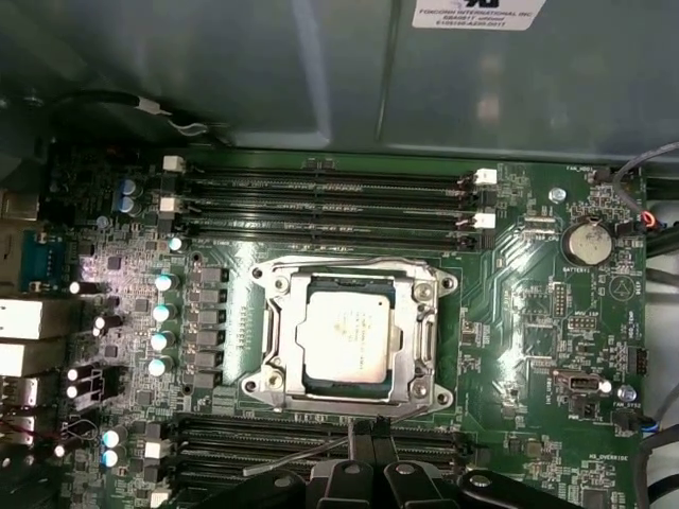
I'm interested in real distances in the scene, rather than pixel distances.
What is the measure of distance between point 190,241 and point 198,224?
0.010 m

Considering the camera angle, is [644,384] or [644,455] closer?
[644,455]

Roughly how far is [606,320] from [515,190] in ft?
0.253

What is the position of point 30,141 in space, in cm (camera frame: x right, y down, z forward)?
(-12.7, -4.9, 17.2)

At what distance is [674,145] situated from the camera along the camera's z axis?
169 millimetres

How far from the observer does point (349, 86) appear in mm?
146

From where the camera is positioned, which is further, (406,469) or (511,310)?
(511,310)

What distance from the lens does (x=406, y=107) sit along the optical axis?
161 mm

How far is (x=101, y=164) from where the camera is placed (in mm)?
218

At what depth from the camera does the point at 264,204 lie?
0.212 meters

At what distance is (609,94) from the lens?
14.2cm

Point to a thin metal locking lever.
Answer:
(257, 469)

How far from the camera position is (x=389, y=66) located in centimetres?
13.2

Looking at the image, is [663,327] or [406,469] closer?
[406,469]

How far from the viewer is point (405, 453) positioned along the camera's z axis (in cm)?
19.7

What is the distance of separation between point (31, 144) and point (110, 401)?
12.6cm

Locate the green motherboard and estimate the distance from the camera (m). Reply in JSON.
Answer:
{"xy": [530, 318], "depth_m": 0.204}

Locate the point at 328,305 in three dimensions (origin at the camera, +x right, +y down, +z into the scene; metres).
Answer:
(-0.005, 0.021, 0.201)

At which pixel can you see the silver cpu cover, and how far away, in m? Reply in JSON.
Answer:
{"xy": [278, 323], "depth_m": 0.204}

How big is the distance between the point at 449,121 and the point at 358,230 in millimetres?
67
